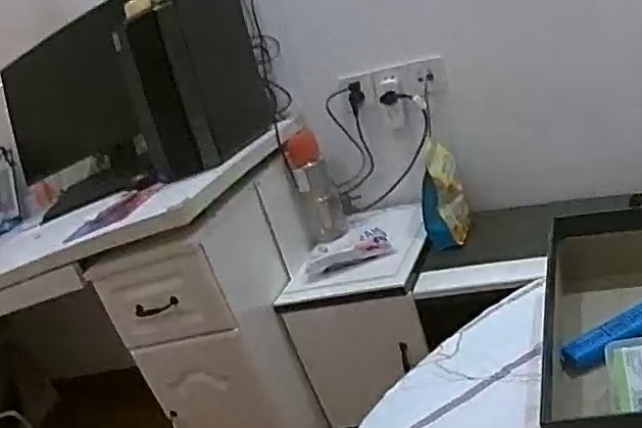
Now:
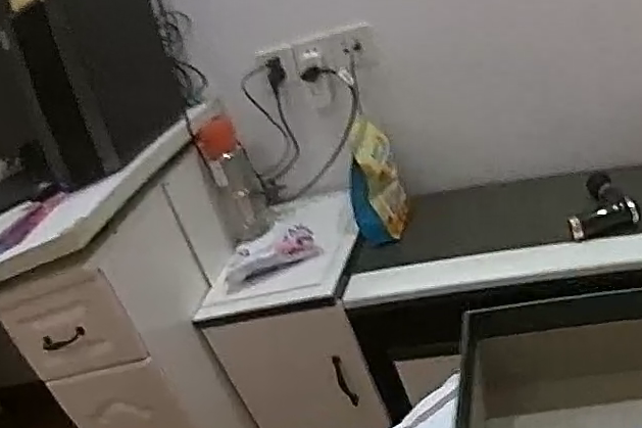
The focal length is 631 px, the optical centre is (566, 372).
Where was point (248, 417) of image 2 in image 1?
[315, 400]
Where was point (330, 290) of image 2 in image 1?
[402, 282]
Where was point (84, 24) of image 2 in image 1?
[191, 35]
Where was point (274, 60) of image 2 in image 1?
[354, 84]
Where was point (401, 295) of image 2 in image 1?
[465, 288]
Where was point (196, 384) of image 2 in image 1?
[273, 361]
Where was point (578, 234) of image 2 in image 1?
hidden
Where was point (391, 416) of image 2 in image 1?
hidden
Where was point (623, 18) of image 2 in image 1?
out of view
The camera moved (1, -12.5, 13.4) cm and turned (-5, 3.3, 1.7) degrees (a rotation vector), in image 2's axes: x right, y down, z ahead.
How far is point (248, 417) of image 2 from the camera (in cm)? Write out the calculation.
Match in image 1: (315, 400)
Lens distortion: too large to triangulate
Estimated depth ≈ 116.2 cm
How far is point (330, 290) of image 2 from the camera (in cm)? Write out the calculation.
Match in image 1: (402, 282)
Lens distortion: too large to triangulate
Estimated depth ≈ 98.6 cm
